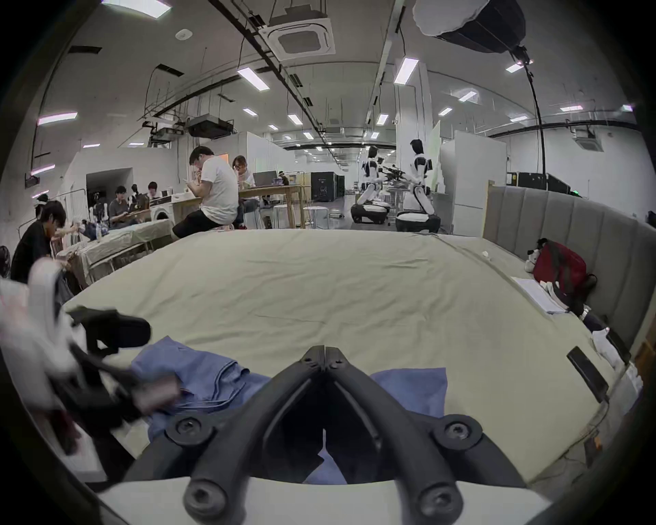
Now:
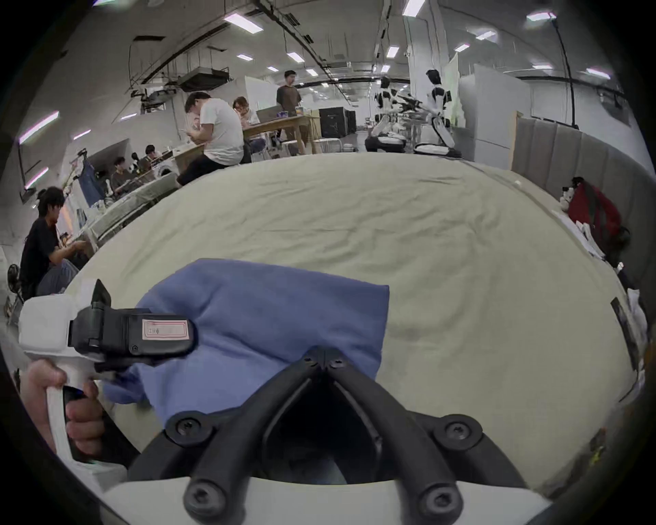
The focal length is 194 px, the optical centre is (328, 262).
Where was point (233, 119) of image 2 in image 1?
[231, 179]
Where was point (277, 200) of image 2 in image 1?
[265, 284]
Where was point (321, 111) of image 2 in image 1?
[313, 174]
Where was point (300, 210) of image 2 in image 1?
[284, 298]
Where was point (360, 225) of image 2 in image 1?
[330, 317]
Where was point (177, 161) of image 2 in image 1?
[174, 208]
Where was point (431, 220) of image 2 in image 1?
[389, 311]
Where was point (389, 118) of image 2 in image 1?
[375, 187]
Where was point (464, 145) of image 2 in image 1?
[444, 210]
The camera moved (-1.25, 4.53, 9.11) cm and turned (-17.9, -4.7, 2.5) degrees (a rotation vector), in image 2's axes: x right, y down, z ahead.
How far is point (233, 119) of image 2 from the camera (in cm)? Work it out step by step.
Same point in image 1: (231, 179)
Lens distortion: too large to triangulate
Depth ≈ 122.4 cm
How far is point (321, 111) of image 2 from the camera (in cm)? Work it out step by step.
Same point in image 1: (313, 174)
Lens distortion: too large to triangulate
Depth ≈ 582.4 cm
